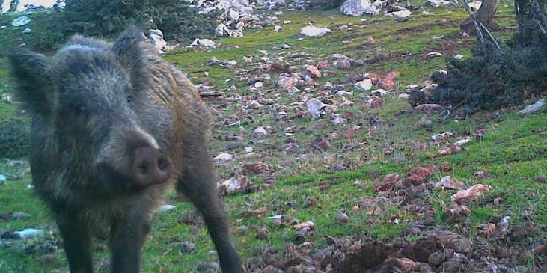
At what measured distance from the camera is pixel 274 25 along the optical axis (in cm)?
2249

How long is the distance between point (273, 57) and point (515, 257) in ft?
42.0

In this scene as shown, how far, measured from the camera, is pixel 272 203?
6.31m

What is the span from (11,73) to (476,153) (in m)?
4.44

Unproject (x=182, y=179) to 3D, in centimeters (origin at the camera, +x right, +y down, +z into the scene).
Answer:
(-64, 30, 486)

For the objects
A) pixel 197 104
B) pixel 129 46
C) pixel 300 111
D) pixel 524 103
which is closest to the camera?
pixel 129 46

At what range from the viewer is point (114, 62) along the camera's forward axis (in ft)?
14.0

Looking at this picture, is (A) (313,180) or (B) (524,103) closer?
(A) (313,180)

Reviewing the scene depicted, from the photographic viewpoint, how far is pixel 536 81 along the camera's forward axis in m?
8.86

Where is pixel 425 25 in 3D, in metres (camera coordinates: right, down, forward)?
(4.02, -2.93, 18.16)

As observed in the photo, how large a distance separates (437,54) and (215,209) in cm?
1009

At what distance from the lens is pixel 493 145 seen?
702cm

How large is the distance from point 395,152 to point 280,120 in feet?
10.4

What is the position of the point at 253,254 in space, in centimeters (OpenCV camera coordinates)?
(-15, 86, 505)

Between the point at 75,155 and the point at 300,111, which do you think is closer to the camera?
the point at 75,155

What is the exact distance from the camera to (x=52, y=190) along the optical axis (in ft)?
13.7

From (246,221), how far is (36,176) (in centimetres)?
205

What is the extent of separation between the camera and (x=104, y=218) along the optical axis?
4.11 m

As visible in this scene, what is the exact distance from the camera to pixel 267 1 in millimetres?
28679

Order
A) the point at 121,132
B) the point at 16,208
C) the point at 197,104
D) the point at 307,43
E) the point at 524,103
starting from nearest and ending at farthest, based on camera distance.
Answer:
1. the point at 121,132
2. the point at 197,104
3. the point at 16,208
4. the point at 524,103
5. the point at 307,43

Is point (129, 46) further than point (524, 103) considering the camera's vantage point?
No

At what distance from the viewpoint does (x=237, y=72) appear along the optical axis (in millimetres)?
15334

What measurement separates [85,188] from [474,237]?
244 centimetres
